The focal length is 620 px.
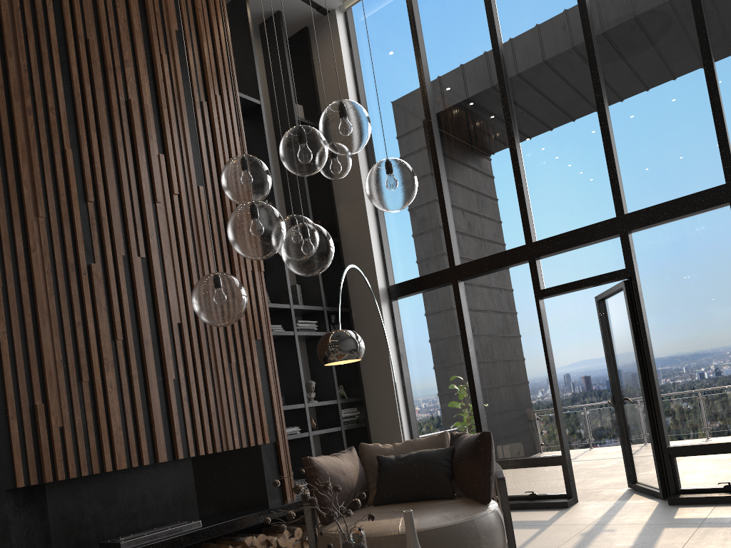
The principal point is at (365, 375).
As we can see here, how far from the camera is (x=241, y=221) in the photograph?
2458 millimetres

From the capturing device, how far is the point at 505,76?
20.0 ft

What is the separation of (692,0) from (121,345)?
17.4 feet

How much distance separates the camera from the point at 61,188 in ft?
14.7

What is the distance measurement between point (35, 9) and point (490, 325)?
4655mm

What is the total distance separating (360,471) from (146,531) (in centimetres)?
175

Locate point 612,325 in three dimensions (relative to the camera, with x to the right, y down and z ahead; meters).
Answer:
(2.43, -0.49, 6.14)

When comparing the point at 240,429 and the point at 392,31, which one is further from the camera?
the point at 392,31

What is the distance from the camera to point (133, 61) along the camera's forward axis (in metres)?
5.15

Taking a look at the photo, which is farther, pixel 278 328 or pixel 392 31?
pixel 392 31

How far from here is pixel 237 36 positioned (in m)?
6.69

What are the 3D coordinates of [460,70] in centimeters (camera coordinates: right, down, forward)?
(98, -317, 649)

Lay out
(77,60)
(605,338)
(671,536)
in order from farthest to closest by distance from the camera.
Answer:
1. (605,338)
2. (77,60)
3. (671,536)

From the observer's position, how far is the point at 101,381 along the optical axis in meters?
4.46

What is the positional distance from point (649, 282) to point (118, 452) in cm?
457

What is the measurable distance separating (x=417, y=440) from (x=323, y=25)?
16.8ft

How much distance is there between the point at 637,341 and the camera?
5.53 m

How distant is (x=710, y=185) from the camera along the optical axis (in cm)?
515

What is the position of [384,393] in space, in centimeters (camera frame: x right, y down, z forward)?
(21, 20, 693)

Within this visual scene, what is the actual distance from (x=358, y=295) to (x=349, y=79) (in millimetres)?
2461

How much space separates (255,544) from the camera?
5120 millimetres

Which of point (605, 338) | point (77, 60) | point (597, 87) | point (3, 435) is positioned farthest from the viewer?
point (605, 338)
